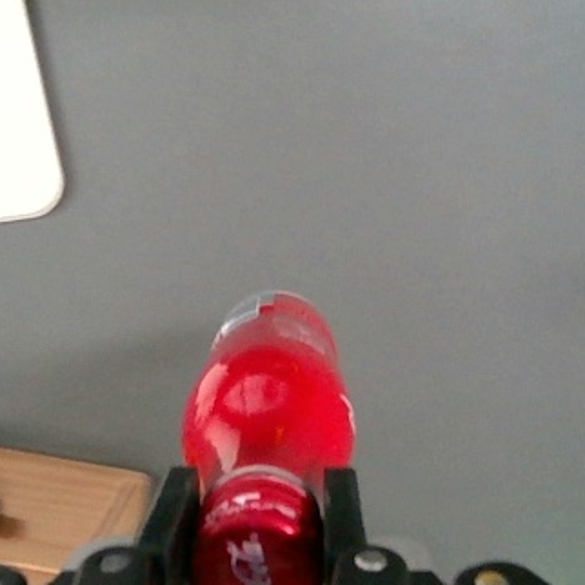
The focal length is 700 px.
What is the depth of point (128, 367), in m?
0.665
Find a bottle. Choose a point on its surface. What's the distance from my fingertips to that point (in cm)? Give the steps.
Where the fingertips would meet: pixel (251, 506), depth ≈ 15.5 cm
Bottle: pixel (269, 420), depth ≈ 17.4 cm
Ahead = object depth - fingertip depth = 17.4 - 15.5 = 1.9 cm
Right of the fingertips ≈ 0.3 cm
Down from the fingertips ≈ -1.5 cm
Straight-line distance = sqrt(ahead^2 + right^2 + down^2) = sqrt(1.9^2 + 0.3^2 + (-1.5)^2) = 2.4 cm
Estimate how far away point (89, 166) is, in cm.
62.1
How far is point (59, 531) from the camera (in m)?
0.584
